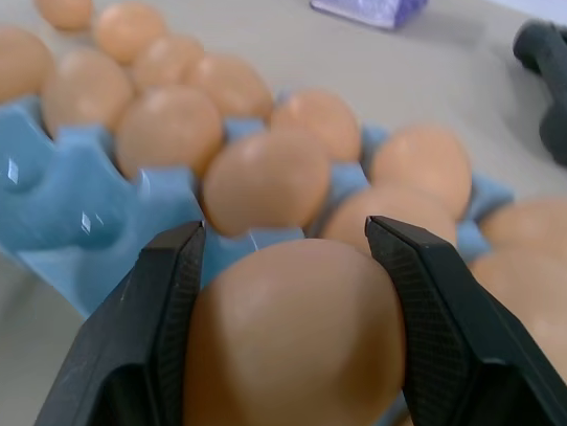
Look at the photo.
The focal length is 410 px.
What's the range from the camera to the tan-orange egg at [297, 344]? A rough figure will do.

71 millimeters

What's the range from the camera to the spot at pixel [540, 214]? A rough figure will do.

158 millimeters

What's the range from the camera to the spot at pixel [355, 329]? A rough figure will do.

74 millimeters

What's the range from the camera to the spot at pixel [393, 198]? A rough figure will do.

140 millimeters

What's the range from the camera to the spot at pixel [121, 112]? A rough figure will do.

179 millimeters

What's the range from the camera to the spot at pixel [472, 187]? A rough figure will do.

177 millimeters

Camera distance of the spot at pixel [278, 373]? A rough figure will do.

70 millimeters

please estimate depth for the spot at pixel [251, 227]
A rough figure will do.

138 millimeters

